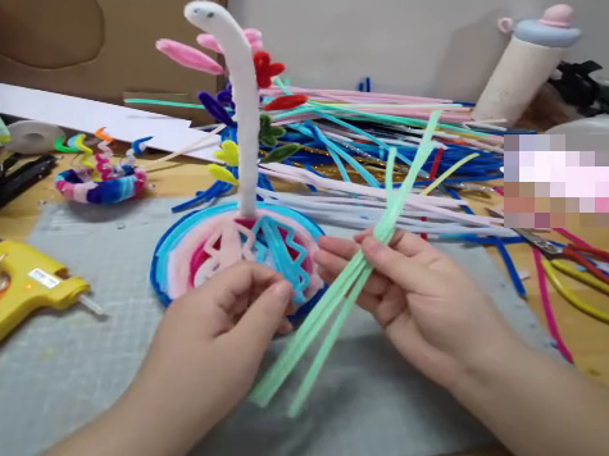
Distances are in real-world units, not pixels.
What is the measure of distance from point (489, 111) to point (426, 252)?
1.443 ft

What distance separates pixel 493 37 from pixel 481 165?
0.879ft

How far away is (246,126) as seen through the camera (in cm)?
30.0

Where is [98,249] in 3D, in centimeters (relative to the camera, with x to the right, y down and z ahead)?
(-19.5, 2.3, 40.5)

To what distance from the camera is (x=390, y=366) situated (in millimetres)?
354

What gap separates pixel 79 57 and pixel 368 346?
20.18 inches

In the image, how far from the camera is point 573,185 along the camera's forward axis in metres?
0.494

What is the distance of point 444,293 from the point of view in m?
0.268

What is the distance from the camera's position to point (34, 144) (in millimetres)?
479

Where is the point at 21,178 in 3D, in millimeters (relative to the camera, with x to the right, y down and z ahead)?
(-315, -72, 446)

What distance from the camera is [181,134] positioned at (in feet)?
1.658

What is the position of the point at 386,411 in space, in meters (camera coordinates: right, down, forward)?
(0.055, 0.157, 0.337)

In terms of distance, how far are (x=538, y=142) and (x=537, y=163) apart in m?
0.036

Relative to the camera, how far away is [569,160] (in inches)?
18.98

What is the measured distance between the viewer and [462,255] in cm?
43.5

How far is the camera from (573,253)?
17.49 inches

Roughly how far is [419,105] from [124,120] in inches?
15.99
